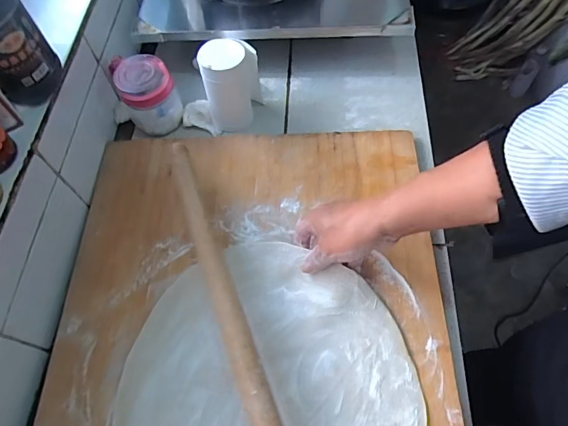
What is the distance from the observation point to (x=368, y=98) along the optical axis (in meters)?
0.680

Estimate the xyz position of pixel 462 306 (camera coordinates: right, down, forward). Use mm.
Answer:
(556, 291, 1303)

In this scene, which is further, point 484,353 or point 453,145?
point 453,145

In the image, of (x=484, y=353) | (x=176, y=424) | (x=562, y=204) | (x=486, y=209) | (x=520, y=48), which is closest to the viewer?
(x=562, y=204)

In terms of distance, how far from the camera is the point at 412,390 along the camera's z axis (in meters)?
0.453

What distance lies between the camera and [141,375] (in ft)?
1.543

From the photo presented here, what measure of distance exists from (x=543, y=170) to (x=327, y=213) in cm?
20.3

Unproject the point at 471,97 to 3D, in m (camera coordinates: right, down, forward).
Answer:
(0.743, -0.459, 1.655)

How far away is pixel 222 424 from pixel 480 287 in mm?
1080

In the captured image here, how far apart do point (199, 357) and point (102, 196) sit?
0.925ft

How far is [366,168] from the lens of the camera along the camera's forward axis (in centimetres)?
59.5

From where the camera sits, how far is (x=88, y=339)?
499 mm

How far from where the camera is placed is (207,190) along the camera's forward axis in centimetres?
59.8

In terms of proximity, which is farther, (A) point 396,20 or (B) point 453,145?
(B) point 453,145

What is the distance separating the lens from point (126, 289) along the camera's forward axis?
529 mm

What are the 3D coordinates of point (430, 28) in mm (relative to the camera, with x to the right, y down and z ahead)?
(642, -808, 1827)

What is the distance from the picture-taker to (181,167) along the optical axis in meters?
0.547

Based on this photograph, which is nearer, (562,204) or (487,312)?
(562,204)

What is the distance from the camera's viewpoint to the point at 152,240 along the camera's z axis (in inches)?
21.95

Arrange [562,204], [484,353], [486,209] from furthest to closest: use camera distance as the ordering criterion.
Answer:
[484,353], [486,209], [562,204]

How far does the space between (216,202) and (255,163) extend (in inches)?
3.15

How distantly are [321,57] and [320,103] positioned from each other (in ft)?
0.349

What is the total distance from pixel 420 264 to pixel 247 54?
36.4 cm
